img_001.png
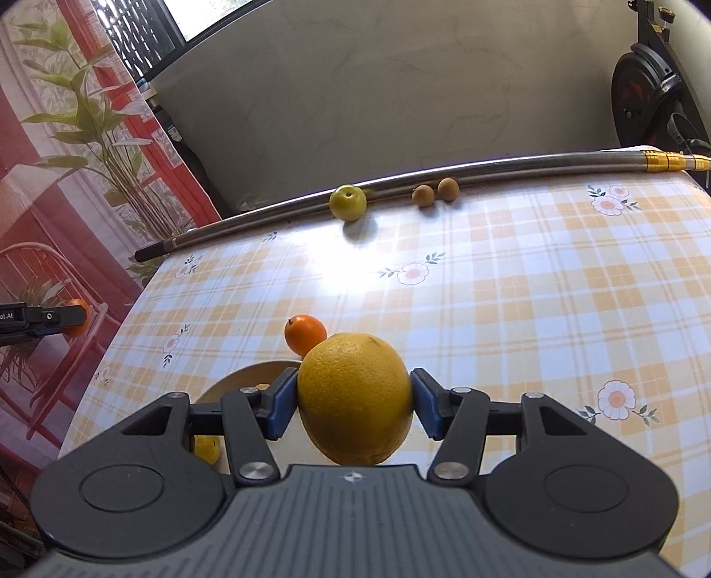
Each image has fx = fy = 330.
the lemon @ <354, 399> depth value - 10.9 cm
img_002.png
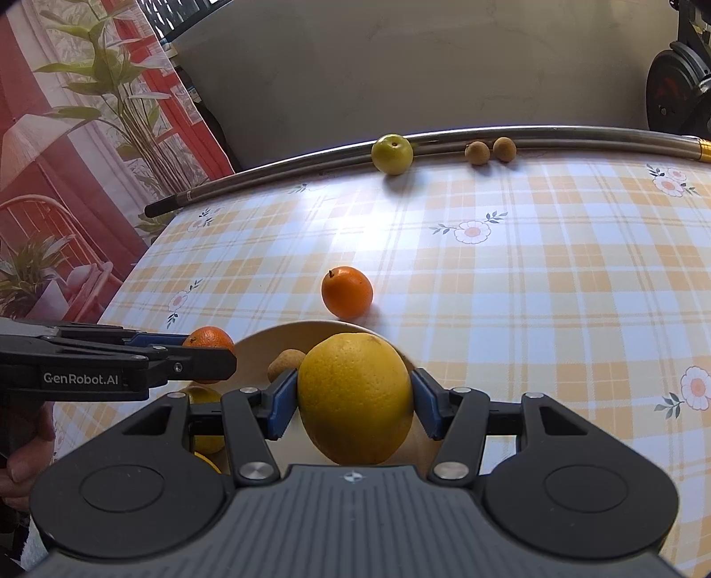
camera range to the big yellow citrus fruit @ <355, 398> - 10.9 cm
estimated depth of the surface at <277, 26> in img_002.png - 102.6 cm
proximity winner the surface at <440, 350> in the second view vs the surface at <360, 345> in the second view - The surface at <360, 345> in the second view
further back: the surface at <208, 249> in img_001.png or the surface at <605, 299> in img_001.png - The surface at <208, 249> in img_001.png
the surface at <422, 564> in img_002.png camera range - 3.4 cm
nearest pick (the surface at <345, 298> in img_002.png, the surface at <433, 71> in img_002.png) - The surface at <345, 298> in img_002.png
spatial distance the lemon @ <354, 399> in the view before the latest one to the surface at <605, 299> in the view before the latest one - 23.4 cm
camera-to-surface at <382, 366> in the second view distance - 11.7 cm
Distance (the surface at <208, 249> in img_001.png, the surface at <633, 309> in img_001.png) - 59.9 cm
